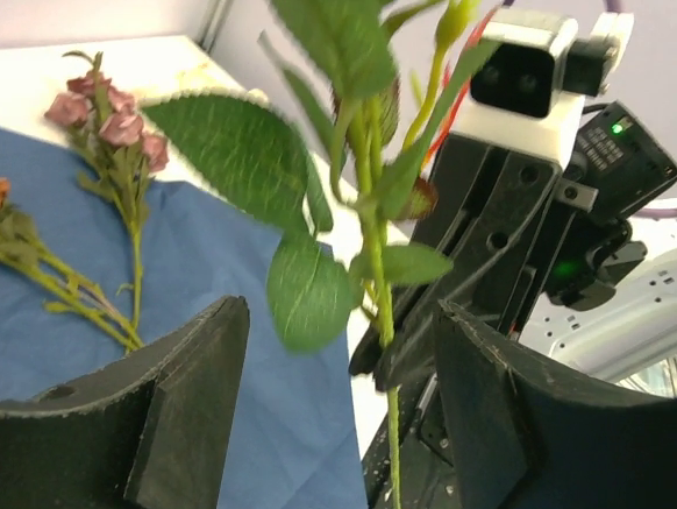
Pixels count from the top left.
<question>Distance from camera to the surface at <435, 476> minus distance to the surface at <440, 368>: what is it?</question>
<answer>Roughly 418 mm.</answer>
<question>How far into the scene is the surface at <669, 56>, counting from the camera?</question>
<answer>Roughly 554 mm.</answer>
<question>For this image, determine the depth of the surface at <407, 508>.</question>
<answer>Roughly 505 mm.</answer>
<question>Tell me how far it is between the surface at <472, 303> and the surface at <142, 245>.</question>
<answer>Roughly 432 mm.</answer>
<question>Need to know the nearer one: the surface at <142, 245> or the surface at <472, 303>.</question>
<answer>The surface at <472, 303>.</answer>
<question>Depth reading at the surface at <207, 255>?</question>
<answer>Roughly 574 mm.</answer>
